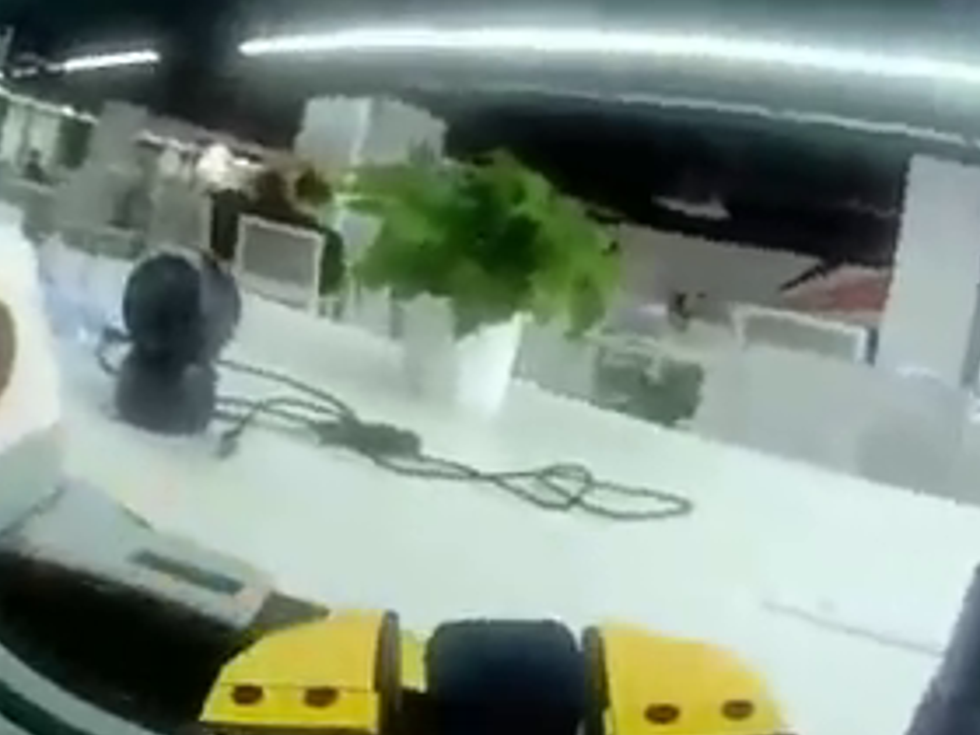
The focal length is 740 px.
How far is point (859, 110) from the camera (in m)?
4.236
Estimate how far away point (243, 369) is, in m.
0.793
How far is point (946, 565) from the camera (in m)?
0.556
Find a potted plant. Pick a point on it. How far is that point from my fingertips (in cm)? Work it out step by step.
Where the fingertips would meet: at (583, 567), depth ≈ 12.8 cm
Potted plant: at (481, 253), depth ≈ 84.7 cm
Forward = object depth − fingertip depth = 84.7 − 12.8 = 71.9 cm
Right of the fingertips ≈ -5.7 cm
Down from the fingertips ≈ -6.8 cm
Straight-line distance = √(forward² + right² + down²) = √(71.9² + (-5.7)² + (-6.8)²) = 72.4 cm
